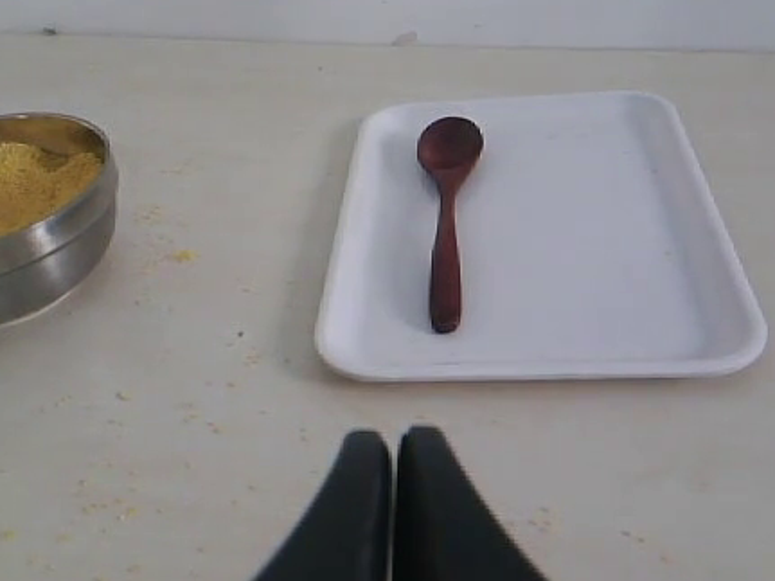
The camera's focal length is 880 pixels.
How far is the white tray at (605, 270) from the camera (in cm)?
44.2
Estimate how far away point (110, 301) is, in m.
0.455
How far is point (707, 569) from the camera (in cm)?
30.1
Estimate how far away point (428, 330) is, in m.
0.414
